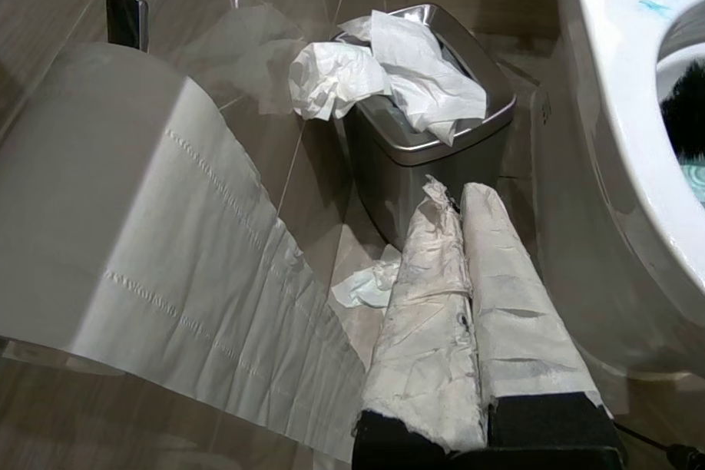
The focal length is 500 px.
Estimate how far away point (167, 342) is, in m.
0.183
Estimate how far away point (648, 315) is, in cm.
46.3
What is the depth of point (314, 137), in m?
0.653
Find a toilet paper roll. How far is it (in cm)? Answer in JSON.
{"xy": [117, 258], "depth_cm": 15.3}
